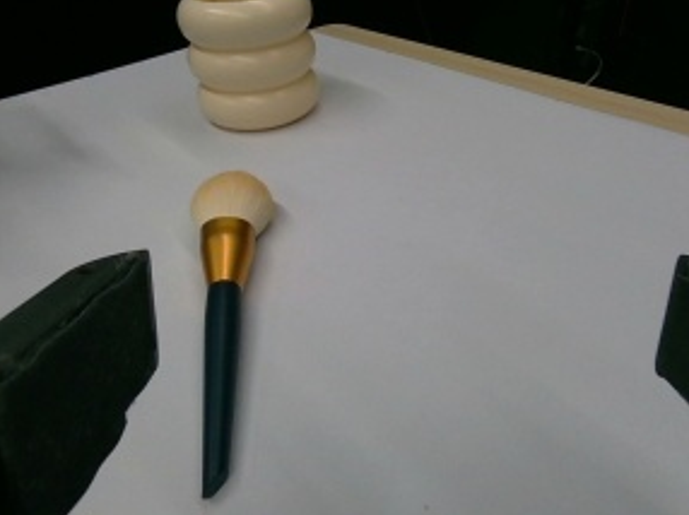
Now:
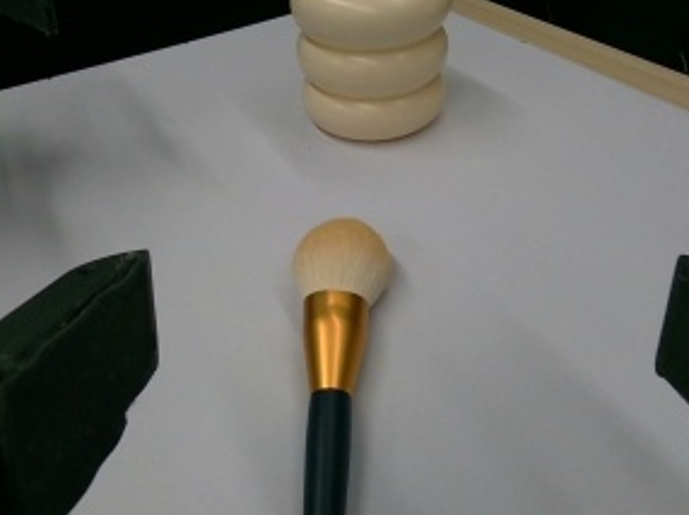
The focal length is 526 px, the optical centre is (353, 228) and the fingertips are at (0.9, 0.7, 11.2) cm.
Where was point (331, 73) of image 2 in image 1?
[218, 72]
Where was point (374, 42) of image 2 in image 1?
[250, 41]
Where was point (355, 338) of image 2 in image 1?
[243, 248]
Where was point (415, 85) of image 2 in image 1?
[290, 78]
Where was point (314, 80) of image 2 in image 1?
[205, 81]
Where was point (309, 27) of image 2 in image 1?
[195, 35]
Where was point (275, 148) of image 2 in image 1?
[176, 142]
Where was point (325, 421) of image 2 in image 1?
[219, 303]
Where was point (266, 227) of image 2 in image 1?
[169, 196]
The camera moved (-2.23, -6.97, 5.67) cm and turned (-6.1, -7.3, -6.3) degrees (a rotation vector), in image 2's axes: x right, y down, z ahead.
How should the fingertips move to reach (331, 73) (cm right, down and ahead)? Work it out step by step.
In image 1: (218, 72)
Lens distortion: small
With the camera's turn undone = (218, 72) rotated by (6.1, 7.3, 6.3) degrees = (305, 3)
Shift in y = 3 - 73 = -70 px
Pixels from centre = 3 - 228 = -225 px
Depth = (focal length · move down - pixels from centre · move ahead) / shift = (526 · (-6.97) - (-225) · 5.67) / (-70) = (-3666.22 - (-1275.75)) / (-70) = -2390.47 / (-70) = 34.1 cm
Right of the camera = (x - centre x) · depth / focal length = (331 - 353) · 34.1 / 526 = -1.4 cm
Down from the camera = (y - centre y) · depth / focal length = (73 - 228) · 34.1 / 526 = -10.0 cm
From the fingertips = (right, down, depth) - fingertips = (-1.4, -10.0, 34.1) - (0.9, 0.7, 11.2) = (-2.3, -10.7, 22.9) cm
Between the fingers? no
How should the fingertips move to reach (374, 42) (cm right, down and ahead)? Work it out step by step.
In image 1: (250, 41)
Lens distortion: small
With the camera's turn undone = (250, 41) rotated by (6.1, 7.3, 6.3) degrees = (340, -28)
Shift in y = -28 - 42 = -70 px
Pixels from centre = -28 - 228 = -256 px
Depth = (focal length · move down - pixels from centre · move ahead) / shift = (526 · (-6.97) - (-256) · 5.67) / (-70) = (-3666.22 - (-1451.52)) / (-70) = -2214.7 / (-70) = 31.6 cm
Right of the camera = (x - centre x) · depth / focal length = (374 - 353) · 31.6 / 526 = 1.3 cm
Down from the camera = (y - centre y) · depth / focal length = (42 - 228) · 31.6 / 526 = -11.2 cm
From the fingertips = (right, down, depth) - fingertips = (1.3, -11.2, 31.6) - (0.9, 0.7, 11.2) = (0.4, -11.9, 20.4) cm
Between the fingers? no
